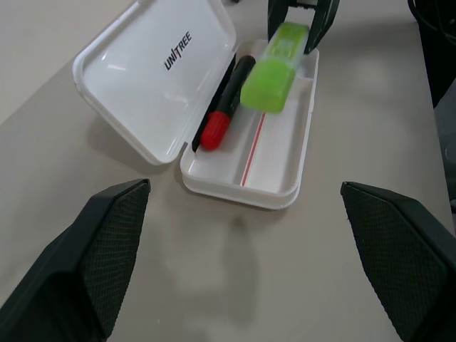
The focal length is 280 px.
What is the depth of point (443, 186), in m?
0.203
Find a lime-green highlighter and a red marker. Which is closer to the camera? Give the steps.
Lime-green highlighter: at (266, 87), depth ≈ 17.9 cm
Red marker: at (216, 128), depth ≈ 22.9 cm
Depths: 17.9 < 22.9
Closer: lime-green highlighter
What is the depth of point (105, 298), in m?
0.066
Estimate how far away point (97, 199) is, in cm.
7.6
